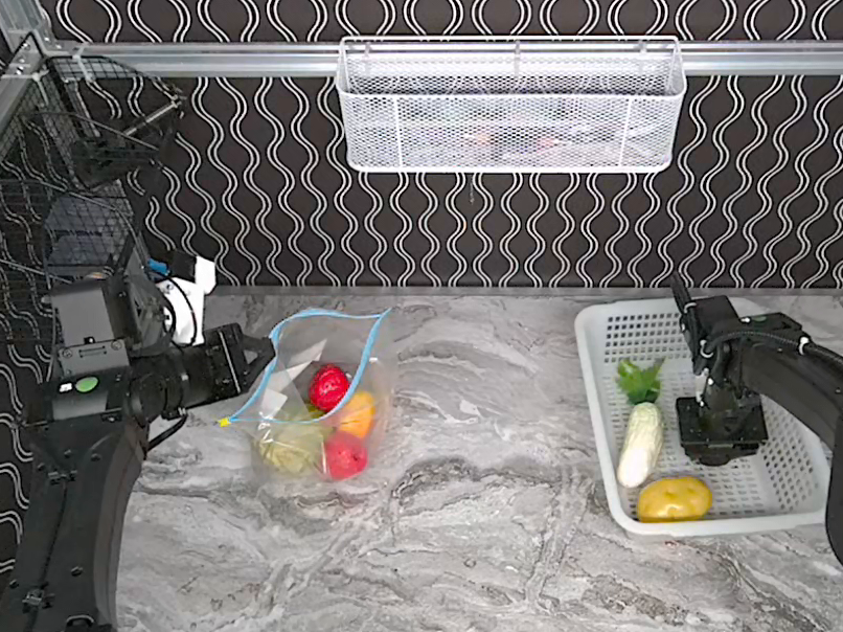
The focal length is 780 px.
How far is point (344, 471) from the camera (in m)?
0.964
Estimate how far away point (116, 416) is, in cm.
56.0
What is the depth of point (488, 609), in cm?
91.1
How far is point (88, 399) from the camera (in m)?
0.571
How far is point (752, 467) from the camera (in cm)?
102.8
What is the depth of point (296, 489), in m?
1.010
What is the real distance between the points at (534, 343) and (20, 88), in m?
0.721
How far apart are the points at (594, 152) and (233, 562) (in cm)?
65.5
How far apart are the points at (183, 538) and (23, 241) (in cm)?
41.0
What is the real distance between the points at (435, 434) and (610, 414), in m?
0.241
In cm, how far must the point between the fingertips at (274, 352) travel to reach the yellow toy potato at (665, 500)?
48.5
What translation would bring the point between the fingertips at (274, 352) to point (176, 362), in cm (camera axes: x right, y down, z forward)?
-5.5, 1.3, -12.1
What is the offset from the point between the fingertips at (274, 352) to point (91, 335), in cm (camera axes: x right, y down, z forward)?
-9.2, -0.7, -19.8
